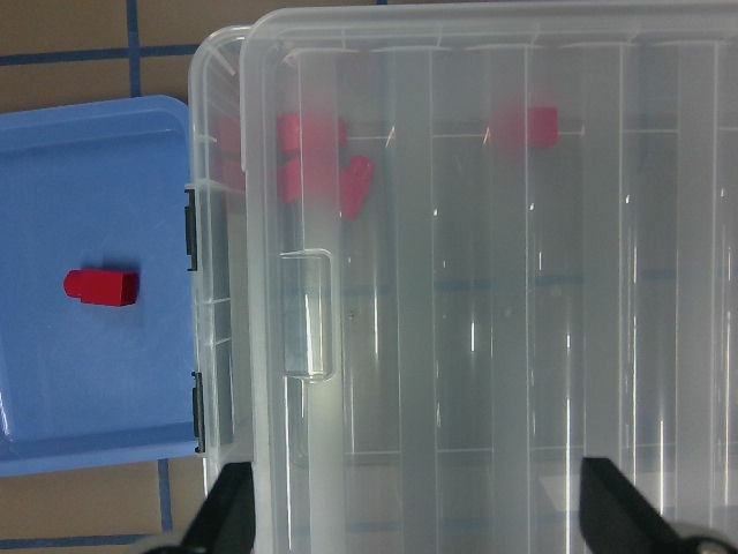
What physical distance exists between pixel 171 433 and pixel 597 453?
38.4 cm

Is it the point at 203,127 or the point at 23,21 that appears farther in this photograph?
the point at 23,21

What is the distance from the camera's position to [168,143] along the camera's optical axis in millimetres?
515

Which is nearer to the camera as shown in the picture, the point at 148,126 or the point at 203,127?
the point at 203,127

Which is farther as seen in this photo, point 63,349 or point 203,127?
point 63,349

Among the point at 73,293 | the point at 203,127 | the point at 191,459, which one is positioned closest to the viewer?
the point at 203,127

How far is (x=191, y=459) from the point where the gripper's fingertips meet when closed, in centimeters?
43.3

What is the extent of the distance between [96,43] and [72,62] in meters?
0.03

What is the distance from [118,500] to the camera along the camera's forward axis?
20.98 inches

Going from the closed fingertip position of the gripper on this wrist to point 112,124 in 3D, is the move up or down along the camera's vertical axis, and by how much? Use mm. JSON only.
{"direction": "up", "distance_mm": 202}

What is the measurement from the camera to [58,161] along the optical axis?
516mm

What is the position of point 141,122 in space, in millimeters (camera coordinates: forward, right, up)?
(500, -216, 146)

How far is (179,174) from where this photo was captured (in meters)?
0.52

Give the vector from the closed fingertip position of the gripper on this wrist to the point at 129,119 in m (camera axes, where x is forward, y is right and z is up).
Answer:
(0.334, -0.237, 0.205)

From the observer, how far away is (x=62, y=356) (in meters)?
0.52

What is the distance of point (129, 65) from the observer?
0.51 metres

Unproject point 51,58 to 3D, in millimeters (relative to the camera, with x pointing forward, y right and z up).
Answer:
(513, -309, 213)

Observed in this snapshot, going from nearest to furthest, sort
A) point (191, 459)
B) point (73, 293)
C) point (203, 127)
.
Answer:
point (203, 127)
point (73, 293)
point (191, 459)

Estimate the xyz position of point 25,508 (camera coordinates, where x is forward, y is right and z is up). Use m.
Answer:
(0.533, -0.347, -0.230)

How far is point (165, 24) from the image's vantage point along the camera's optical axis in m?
0.51

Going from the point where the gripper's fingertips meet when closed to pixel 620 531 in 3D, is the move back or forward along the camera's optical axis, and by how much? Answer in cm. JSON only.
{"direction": "back", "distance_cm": 3.9}

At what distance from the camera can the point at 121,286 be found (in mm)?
494

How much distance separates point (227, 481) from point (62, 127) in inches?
18.97

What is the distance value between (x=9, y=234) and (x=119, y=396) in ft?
0.62

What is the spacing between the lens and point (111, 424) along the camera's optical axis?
528mm

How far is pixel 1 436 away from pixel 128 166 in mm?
294
